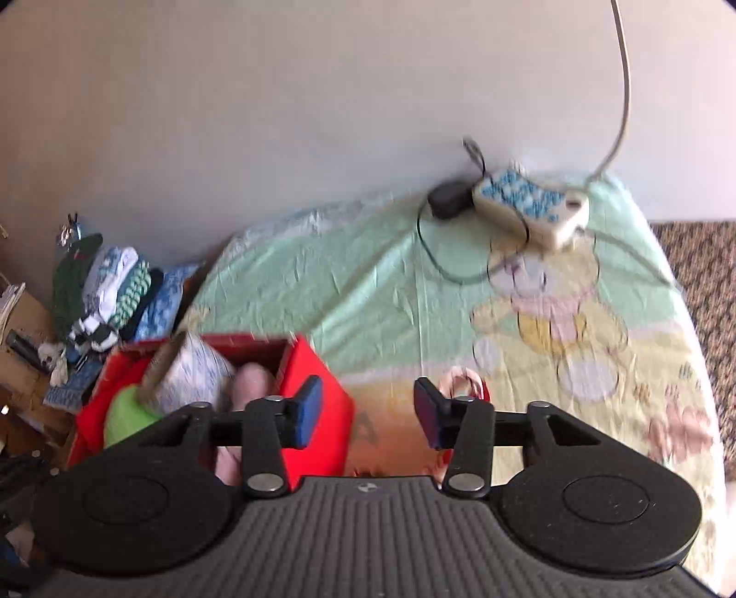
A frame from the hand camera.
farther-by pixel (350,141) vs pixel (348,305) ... 76 mm.
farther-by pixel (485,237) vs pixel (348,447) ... 128 mm.
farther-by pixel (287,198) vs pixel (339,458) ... 326 mm.
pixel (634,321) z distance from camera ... 283 mm.
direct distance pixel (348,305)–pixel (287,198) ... 297 mm.
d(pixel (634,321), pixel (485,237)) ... 226 mm.
